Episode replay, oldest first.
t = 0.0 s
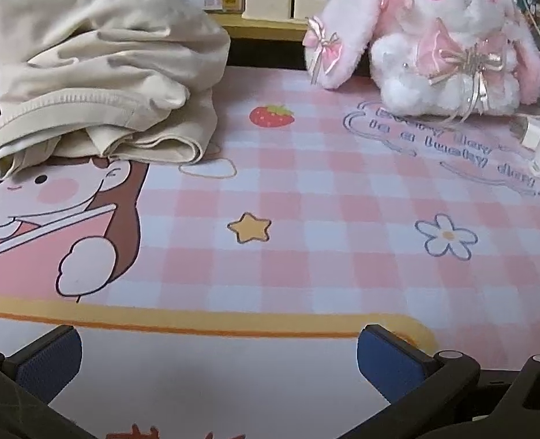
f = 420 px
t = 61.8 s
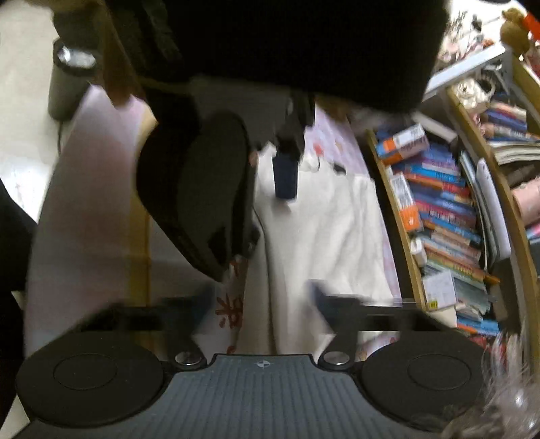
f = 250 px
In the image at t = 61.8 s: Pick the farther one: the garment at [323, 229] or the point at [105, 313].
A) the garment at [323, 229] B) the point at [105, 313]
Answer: A) the garment at [323, 229]
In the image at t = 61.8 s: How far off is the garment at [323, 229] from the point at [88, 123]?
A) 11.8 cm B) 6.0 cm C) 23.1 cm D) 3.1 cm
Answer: C) 23.1 cm
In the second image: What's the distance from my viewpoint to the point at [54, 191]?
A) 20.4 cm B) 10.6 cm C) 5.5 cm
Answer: B) 10.6 cm
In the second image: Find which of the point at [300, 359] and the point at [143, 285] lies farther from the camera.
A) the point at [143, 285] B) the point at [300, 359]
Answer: A) the point at [143, 285]
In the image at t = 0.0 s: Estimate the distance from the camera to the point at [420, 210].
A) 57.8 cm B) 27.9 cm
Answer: B) 27.9 cm
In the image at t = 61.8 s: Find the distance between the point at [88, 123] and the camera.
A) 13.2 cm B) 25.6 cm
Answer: A) 13.2 cm
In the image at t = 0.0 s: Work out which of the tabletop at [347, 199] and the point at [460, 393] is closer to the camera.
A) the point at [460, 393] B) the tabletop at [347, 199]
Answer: A) the point at [460, 393]
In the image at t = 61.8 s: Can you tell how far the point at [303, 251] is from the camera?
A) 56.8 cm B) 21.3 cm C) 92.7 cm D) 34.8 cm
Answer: B) 21.3 cm
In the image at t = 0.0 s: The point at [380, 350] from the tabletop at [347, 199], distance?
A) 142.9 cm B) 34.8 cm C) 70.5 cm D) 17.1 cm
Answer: D) 17.1 cm
